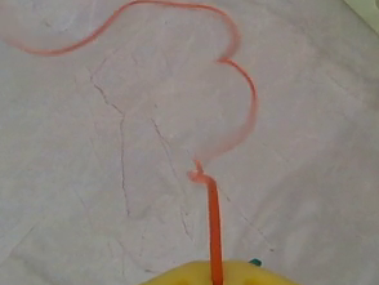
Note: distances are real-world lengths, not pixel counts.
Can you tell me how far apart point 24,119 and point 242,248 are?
0.133 m

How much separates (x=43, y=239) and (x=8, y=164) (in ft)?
0.156

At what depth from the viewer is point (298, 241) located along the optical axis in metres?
0.215

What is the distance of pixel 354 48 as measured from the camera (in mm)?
283

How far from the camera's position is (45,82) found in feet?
0.930

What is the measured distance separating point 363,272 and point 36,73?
199 millimetres

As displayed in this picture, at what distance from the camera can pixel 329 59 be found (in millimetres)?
278

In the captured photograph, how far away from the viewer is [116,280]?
21.1cm

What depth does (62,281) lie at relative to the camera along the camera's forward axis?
0.697 ft

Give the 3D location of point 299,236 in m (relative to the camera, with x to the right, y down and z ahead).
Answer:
(0.047, 0.040, 0.217)

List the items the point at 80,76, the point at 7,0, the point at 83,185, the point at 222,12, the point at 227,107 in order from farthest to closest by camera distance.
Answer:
the point at 7,0
the point at 222,12
the point at 80,76
the point at 227,107
the point at 83,185

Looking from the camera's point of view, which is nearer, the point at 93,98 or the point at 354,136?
the point at 354,136

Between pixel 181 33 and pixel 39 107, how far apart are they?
0.092m

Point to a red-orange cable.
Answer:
[214, 227]

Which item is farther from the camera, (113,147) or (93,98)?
(93,98)

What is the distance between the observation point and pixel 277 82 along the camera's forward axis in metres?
0.270

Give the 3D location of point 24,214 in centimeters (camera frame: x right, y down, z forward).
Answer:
(-7.3, 3.2, 23.3)

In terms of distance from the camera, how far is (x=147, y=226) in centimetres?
22.5
